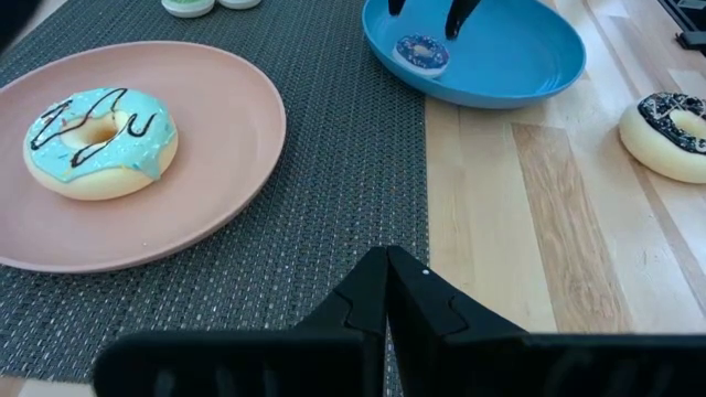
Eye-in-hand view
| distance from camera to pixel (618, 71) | 0.33 meters |
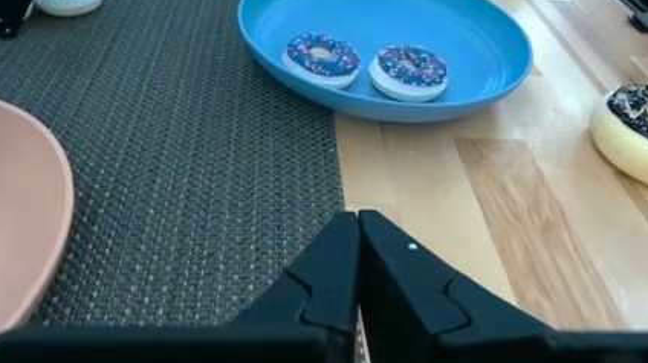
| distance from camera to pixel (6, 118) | 0.22 meters |
